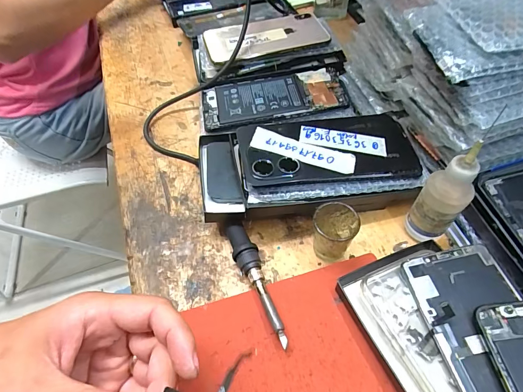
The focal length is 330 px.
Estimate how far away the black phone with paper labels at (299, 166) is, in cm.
30.8
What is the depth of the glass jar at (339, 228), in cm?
28.5
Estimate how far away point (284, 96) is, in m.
0.366
